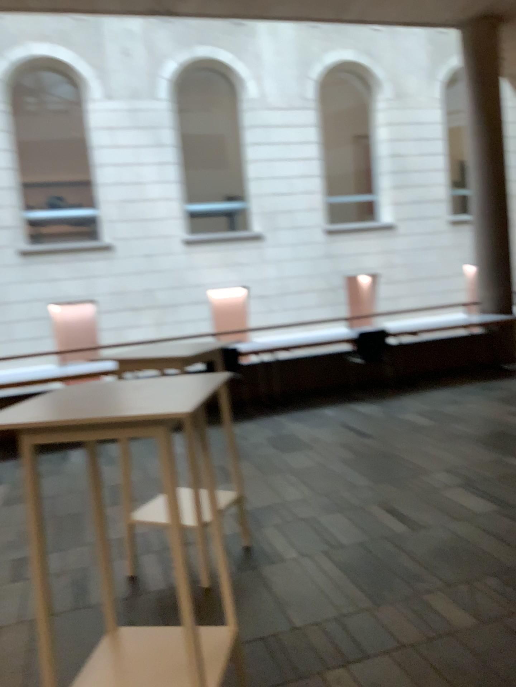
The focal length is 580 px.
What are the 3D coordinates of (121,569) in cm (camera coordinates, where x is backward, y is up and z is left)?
(-307, -121, 73)

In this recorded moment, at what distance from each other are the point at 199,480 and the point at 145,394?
1.37 ft

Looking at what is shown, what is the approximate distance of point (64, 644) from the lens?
247cm

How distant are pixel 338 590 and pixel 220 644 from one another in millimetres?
952

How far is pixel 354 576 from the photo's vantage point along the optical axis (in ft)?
9.25

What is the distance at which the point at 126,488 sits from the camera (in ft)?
8.11

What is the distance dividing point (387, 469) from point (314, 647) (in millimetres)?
2086

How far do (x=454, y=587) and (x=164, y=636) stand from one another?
1382 mm

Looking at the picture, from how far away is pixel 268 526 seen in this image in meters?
3.49

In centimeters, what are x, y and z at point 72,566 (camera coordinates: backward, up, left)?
(-321, -125, 103)

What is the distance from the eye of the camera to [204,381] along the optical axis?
1784 millimetres

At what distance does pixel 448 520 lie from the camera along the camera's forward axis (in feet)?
10.9

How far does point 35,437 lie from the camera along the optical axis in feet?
4.95

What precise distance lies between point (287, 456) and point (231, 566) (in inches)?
72.9

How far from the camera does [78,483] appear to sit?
4477mm

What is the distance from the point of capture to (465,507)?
3494 mm

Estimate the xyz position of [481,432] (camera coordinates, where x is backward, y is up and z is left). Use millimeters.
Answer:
(-4941, -772, -1890)
